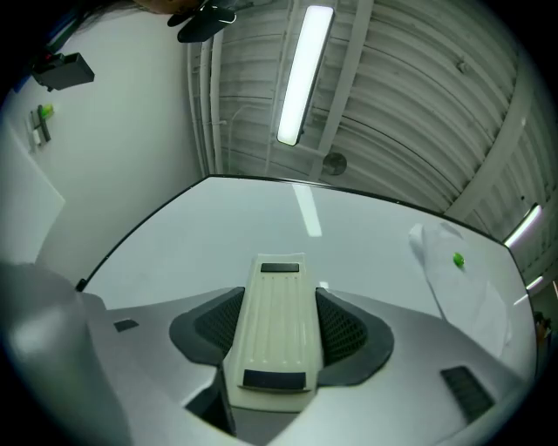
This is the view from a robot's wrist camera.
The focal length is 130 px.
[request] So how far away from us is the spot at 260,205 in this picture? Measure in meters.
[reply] The spot at 260,205 sits about 0.280 m away.
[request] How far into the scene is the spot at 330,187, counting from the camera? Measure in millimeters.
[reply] About 318 mm.
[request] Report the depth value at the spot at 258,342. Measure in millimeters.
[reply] Maybe 71 mm.
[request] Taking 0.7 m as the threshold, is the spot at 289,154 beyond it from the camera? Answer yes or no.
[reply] yes
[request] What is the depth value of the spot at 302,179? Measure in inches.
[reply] It's about 61.7 in away.
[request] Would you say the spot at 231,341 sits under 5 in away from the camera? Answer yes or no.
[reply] yes
